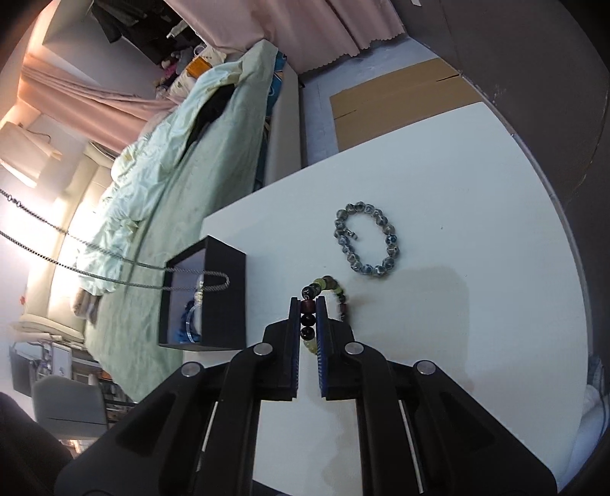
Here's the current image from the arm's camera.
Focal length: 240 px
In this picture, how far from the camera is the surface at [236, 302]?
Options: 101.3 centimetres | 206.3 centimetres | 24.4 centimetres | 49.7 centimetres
24.4 centimetres
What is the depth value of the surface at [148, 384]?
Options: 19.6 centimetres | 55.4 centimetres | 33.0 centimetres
33.0 centimetres
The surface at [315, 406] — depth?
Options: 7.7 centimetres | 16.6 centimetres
16.6 centimetres
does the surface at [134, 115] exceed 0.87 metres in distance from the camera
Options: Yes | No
Yes
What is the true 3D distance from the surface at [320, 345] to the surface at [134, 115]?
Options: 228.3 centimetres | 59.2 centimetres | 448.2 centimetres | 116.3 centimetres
228.3 centimetres
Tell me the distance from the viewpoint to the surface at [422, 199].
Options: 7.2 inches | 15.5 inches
7.2 inches
